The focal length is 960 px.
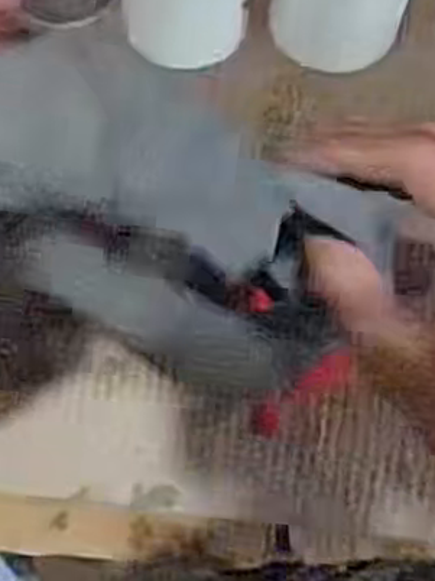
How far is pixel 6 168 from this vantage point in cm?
18.3

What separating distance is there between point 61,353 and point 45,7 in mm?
225

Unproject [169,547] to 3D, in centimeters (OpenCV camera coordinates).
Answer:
(-2.5, 13.0, 50.1)

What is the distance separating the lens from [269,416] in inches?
19.09

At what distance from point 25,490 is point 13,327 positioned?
8.4 centimetres

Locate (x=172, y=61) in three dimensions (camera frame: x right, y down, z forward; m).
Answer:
(-0.027, -0.138, 0.569)

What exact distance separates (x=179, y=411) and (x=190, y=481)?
37 millimetres

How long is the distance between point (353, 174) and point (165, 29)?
28.9cm

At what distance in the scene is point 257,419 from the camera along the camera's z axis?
486mm

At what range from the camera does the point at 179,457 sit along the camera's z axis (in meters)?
0.487

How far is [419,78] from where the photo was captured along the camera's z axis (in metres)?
0.581

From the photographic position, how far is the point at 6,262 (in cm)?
48.7

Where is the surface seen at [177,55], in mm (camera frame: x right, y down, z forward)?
(-24, -141, 567)

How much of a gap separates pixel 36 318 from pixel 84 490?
0.090 meters

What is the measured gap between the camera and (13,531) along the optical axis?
495 millimetres

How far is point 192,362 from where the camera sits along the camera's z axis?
1.584 ft

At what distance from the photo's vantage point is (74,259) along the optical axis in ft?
1.611
